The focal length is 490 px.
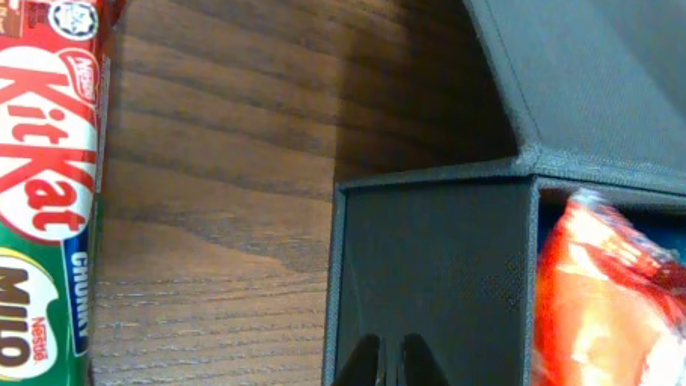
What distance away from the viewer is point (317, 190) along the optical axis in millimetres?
159

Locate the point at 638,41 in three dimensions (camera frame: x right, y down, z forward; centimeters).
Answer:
(8.9, -4.6, 13.9)

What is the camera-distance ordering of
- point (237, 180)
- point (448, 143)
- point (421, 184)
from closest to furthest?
point (421, 184), point (237, 180), point (448, 143)

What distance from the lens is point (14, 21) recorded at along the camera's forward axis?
0.107 m

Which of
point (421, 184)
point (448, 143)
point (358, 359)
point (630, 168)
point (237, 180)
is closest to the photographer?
point (358, 359)

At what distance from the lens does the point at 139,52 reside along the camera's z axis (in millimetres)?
136

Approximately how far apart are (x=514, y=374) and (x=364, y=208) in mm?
68

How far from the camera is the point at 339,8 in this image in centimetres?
16.3

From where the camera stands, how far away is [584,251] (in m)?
0.117

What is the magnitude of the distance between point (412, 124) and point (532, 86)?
0.247ft

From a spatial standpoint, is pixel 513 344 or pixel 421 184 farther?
pixel 421 184

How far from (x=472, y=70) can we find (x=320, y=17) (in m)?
0.066

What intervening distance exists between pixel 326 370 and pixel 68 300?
81 mm

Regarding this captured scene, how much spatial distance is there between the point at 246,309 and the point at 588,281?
0.096 meters

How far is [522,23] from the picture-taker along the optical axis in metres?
0.113

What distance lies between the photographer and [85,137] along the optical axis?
0.113 meters

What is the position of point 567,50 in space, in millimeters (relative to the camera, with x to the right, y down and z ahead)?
(56, -36, 116)

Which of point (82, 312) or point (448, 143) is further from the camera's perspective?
point (448, 143)

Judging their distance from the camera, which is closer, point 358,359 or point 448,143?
point 358,359

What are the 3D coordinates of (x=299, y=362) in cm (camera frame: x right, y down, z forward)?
(-1.3, 5.3, 15.6)

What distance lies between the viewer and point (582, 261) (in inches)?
4.57

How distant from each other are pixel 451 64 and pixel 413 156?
0.040 metres

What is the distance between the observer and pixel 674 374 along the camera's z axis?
11.9 centimetres
